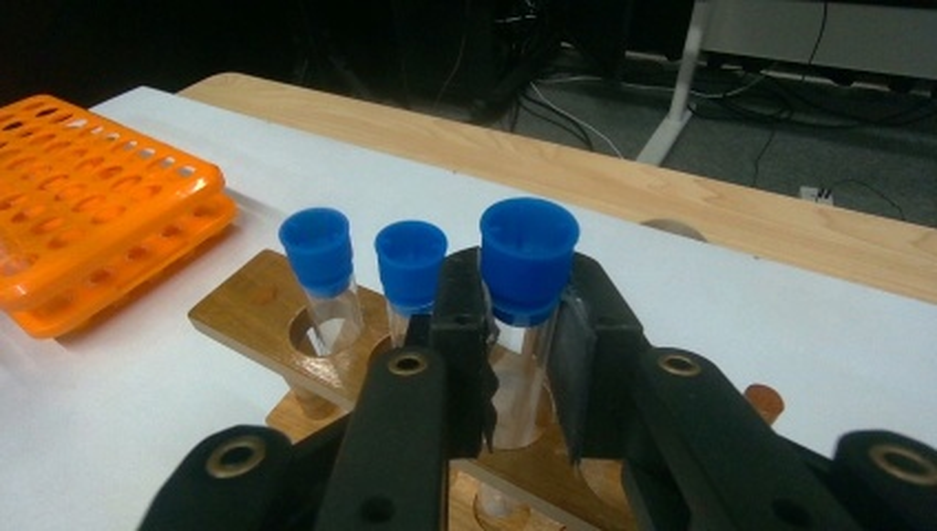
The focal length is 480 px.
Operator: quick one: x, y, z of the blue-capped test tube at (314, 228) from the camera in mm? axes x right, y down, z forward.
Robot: (-37, -9, 116)
